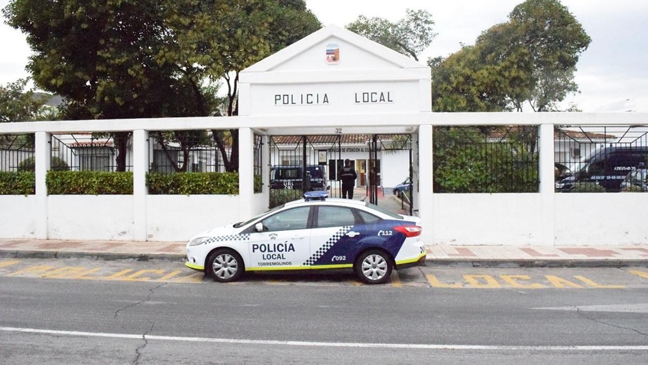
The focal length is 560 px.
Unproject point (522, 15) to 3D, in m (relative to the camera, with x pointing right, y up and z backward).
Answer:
(10.90, 9.11, -30.50)

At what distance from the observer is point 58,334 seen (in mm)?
6516

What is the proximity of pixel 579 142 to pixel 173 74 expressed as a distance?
13.8 m

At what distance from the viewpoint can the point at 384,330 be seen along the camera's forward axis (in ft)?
22.0

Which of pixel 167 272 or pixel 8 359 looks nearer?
pixel 8 359

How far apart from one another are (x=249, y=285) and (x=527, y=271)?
5.58 metres

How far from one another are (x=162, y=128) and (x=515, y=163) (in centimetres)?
894

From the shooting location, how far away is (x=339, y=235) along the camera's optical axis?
9.59 m

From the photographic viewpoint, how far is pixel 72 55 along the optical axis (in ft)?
60.1

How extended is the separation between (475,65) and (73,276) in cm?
2557

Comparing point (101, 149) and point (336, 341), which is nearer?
point (336, 341)

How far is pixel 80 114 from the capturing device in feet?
67.5

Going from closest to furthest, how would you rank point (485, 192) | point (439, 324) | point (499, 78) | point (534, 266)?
1. point (439, 324)
2. point (534, 266)
3. point (485, 192)
4. point (499, 78)

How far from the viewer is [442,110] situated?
25.7 m

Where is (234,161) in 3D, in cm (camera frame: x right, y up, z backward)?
(-289, 66, -1798)

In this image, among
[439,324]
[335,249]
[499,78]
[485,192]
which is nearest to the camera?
[439,324]

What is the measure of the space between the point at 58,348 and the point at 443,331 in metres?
4.32

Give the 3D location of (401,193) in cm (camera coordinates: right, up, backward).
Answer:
(297, -41, -2134)

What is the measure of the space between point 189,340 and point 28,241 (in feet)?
34.0

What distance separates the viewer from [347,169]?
18.6 metres

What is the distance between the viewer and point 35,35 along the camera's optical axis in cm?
1855

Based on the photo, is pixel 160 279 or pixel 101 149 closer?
pixel 160 279

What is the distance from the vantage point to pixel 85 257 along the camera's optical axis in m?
12.8
